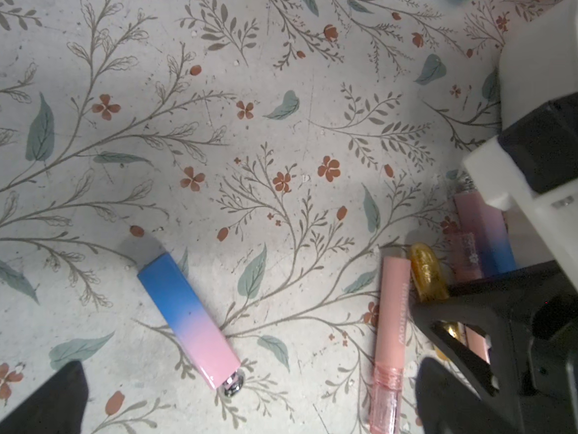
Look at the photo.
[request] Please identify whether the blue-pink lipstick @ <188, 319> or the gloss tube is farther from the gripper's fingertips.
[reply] The gloss tube.
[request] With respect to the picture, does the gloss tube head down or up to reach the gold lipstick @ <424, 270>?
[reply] Up.
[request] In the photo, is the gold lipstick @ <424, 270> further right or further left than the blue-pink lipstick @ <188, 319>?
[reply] Right.
